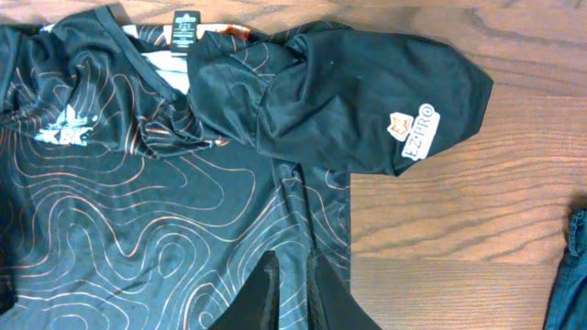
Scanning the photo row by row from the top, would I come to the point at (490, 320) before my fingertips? Nope
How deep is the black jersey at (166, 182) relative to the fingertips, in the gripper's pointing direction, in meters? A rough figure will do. Approximately 0.24 m
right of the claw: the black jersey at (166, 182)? Nope
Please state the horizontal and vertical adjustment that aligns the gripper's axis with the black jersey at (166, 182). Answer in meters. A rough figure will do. 0.15 m left and 0.10 m down
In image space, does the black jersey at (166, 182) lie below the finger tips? Nope
